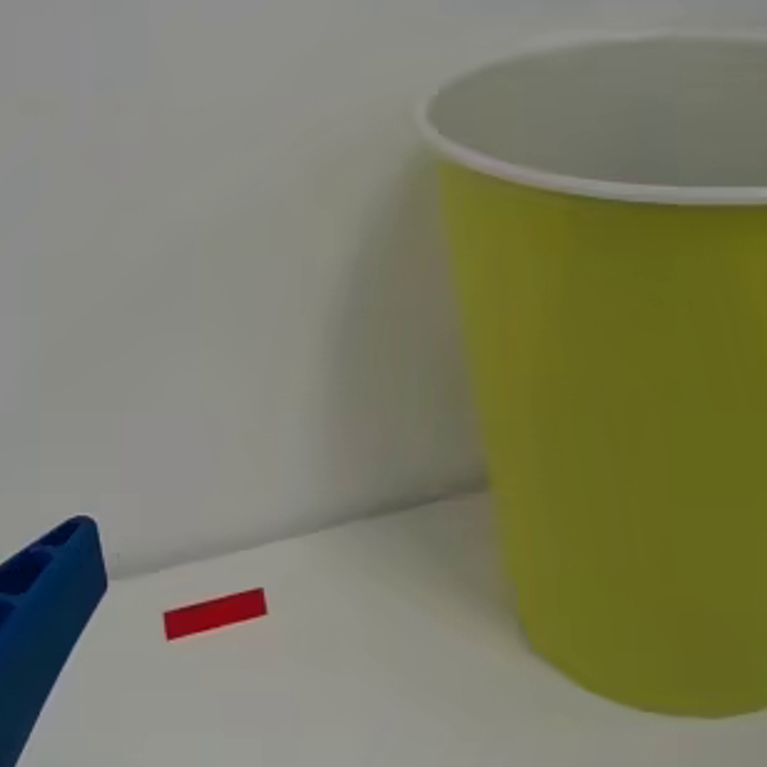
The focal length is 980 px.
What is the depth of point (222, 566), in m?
0.48
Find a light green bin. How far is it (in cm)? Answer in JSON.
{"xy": [705, 429], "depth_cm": 31.5}
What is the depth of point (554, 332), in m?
0.31
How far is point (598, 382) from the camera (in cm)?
31.5
